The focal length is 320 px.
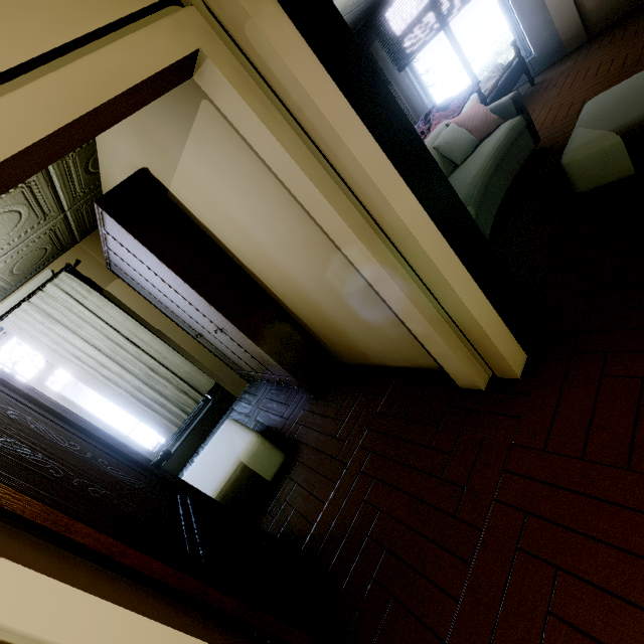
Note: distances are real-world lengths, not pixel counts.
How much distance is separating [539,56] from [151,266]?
717 cm

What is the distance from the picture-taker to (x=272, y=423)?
136 inches

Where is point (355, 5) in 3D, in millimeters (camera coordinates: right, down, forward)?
(538, -5048, 5137)

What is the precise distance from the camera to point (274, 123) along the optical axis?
1.31 m

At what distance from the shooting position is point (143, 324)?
4199 millimetres

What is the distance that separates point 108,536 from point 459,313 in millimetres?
1686

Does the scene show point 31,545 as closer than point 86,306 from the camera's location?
Yes

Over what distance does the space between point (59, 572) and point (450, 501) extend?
5.04 feet

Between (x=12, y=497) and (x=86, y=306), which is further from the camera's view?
(x=86, y=306)

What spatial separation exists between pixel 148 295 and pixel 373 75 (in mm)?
3509

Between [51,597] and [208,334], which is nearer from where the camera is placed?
[51,597]

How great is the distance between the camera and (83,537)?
0.99 metres

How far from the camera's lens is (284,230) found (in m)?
2.03

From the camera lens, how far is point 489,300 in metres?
1.82

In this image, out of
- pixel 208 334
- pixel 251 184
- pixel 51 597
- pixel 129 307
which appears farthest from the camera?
pixel 129 307

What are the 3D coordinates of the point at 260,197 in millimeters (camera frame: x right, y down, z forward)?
(-366, -735, 1905)

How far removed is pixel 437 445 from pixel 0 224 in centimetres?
343

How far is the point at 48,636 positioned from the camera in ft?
2.73

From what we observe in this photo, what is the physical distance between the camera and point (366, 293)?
6.73 ft

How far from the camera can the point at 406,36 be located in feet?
20.9

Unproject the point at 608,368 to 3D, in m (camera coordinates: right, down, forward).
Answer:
(1.34, 0.22, 1.51)

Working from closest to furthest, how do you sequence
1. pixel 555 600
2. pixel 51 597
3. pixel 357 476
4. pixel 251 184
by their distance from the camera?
pixel 51 597 < pixel 555 600 < pixel 251 184 < pixel 357 476

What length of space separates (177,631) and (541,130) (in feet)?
17.6
